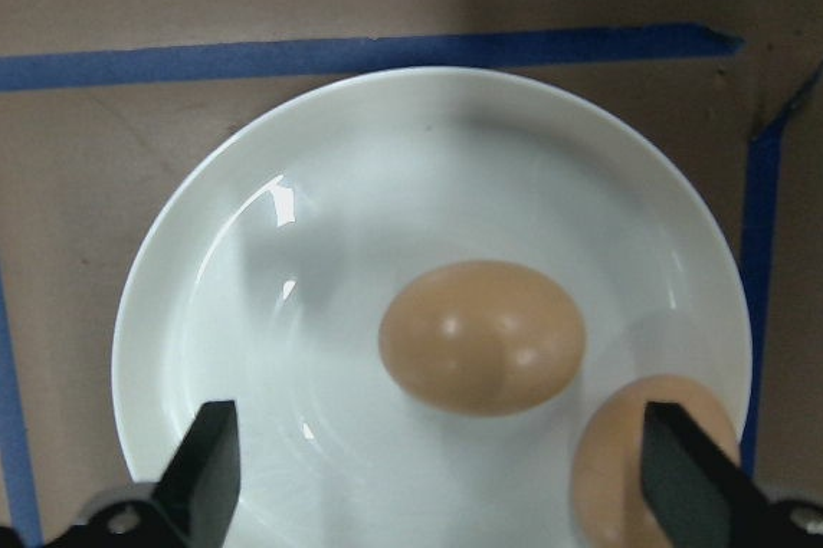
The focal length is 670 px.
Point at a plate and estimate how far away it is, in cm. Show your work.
Position in the image: (268, 219)
Opposite edges: (120, 308), (746, 308)
Size in the image = 746 - 120 = 626 px
Real size ~ 17.9 cm
Depth = focal length * real size / size in the image = 670 * 17.9 / 626 = 19.2 cm
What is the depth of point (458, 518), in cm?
21.5
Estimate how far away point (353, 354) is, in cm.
20.6
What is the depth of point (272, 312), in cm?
20.3
